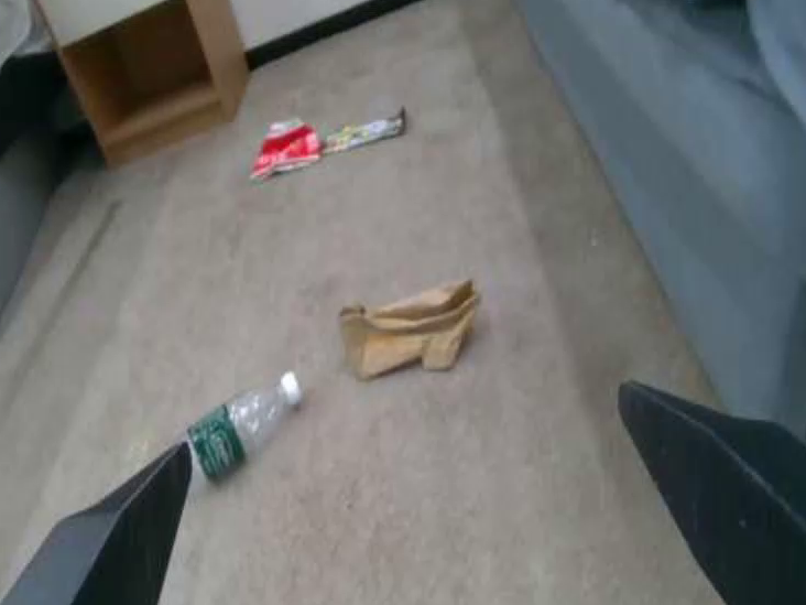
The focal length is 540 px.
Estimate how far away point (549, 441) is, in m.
0.577
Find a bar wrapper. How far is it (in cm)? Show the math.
Position in the image: (352, 137)
Endpoints: (324, 146), (406, 120)
Size in pixels = √((406 - 324)² + (146 - 120)²) = 86 px
True size ≈ 18.6 cm
Depth = focal length × true size / size in pixels = 540 × 18.6 / 86 = 116.8 cm
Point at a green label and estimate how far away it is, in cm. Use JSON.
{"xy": [213, 434], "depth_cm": 65.7}
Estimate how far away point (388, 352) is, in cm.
70.4
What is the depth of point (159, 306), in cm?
100.4
